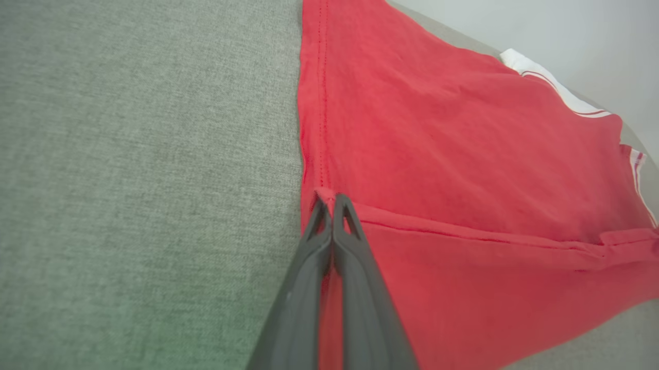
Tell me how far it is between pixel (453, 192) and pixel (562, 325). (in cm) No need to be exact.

11 cm

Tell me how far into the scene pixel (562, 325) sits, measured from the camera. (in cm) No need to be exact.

16 cm

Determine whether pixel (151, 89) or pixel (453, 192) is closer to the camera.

pixel (151, 89)

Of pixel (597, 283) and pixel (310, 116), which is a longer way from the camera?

pixel (597, 283)

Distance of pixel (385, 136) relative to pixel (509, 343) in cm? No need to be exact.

14 cm

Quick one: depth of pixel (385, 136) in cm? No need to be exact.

16 cm

